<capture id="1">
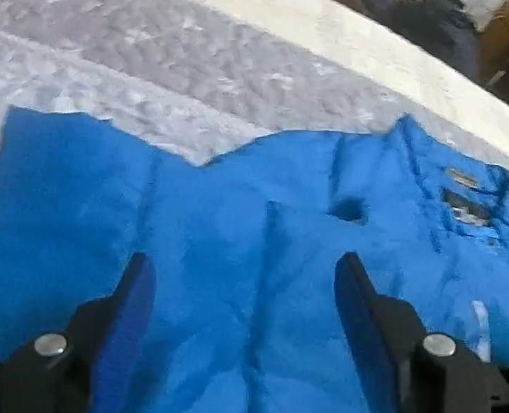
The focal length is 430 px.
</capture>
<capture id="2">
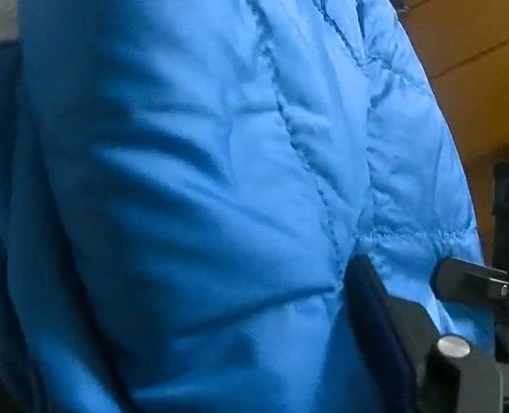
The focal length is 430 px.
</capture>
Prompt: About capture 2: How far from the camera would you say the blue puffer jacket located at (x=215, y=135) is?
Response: It's about 6.9 cm away.

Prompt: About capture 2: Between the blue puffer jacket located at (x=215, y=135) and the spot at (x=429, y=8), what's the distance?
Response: Just about 204.9 cm.

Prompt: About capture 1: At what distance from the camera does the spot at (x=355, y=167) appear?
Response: It's roughly 30.6 cm from the lens.

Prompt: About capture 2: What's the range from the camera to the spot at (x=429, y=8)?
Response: Estimated at 171.9 cm.

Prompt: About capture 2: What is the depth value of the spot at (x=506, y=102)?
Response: 153.9 cm from the camera.

